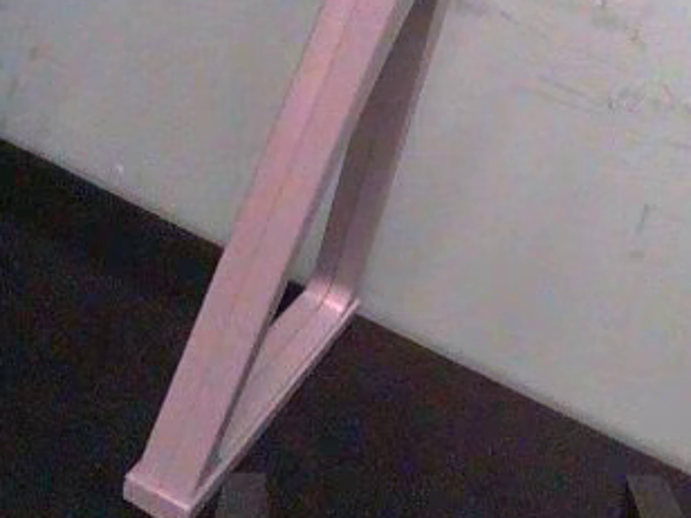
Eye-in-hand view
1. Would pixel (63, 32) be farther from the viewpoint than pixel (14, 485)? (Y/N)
Y.
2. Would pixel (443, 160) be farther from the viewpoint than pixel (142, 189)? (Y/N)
N.
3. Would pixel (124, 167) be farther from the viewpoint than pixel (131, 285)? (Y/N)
Y.
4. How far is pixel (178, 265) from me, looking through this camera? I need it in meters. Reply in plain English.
Pixel (178, 265) sits 0.443 m from the camera.
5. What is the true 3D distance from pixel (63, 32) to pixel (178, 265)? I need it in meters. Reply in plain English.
The direct distance between pixel (63, 32) and pixel (178, 265) works out to 0.139 m.
